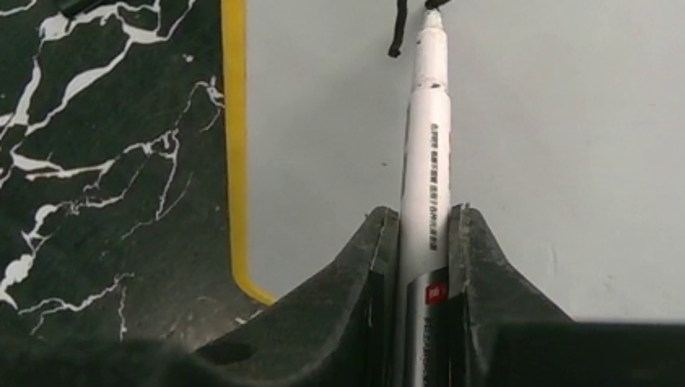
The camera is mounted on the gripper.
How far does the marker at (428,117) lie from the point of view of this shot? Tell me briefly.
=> Maybe 0.152 meters.
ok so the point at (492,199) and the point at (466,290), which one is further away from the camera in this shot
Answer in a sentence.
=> The point at (492,199) is further.
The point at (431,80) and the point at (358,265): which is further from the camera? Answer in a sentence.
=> The farther one is the point at (431,80).
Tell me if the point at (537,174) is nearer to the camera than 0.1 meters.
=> no
